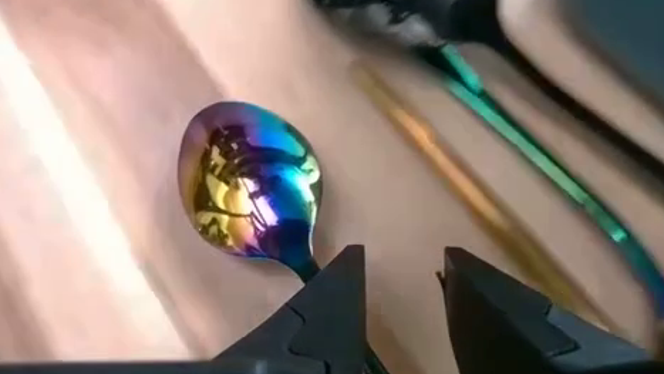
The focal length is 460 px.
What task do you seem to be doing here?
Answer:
Probably picking up a utensil
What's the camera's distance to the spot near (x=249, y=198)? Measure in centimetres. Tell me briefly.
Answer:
About 10.7 centimetres.
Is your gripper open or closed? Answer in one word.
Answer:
Open
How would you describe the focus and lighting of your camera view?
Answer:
Somewhat blurry, with bright glare on the left
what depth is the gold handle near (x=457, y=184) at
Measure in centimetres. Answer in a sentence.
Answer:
It's 12.2 centimetres away.
